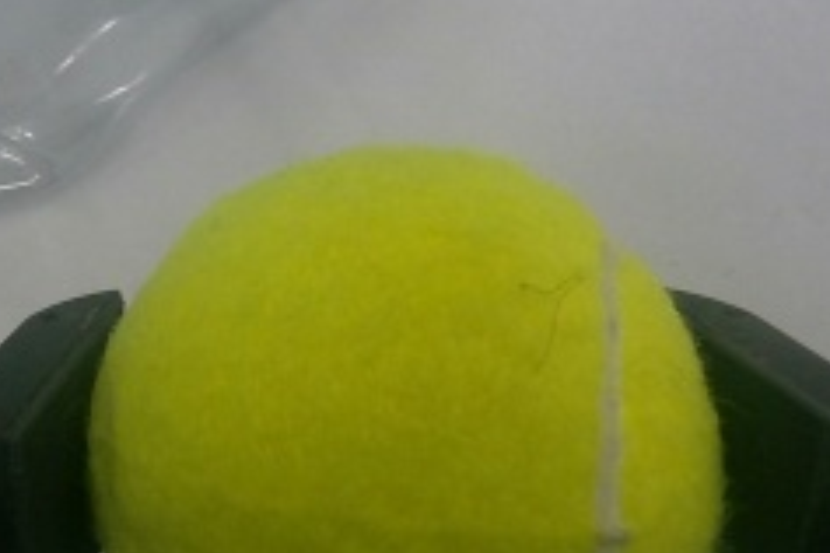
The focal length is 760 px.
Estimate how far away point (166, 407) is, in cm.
7.3
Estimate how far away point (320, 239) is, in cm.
7.4
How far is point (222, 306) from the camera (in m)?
0.07
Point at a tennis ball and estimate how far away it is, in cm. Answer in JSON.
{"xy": [407, 446], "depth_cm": 6.6}
